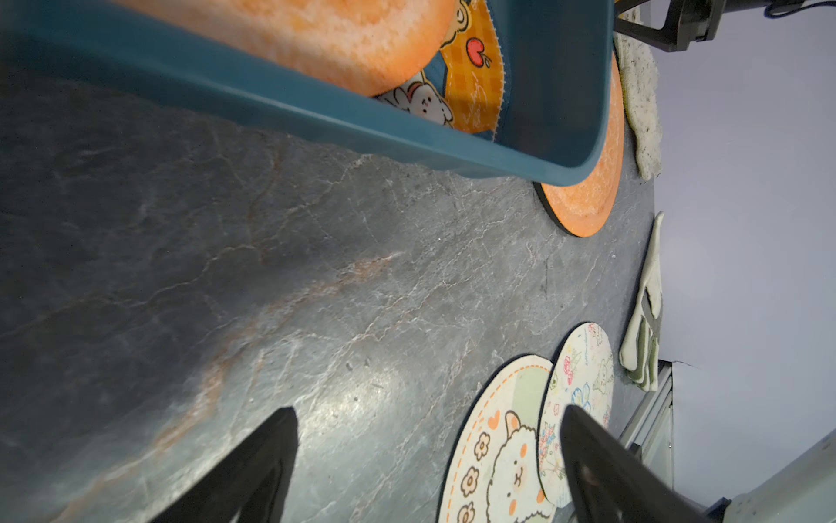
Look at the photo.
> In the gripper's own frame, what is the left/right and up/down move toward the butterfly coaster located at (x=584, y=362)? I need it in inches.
Shift 6.9 inches right and 5.7 inches down.
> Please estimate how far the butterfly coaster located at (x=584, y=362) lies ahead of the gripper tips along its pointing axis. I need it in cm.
16.8 centimeters or so.
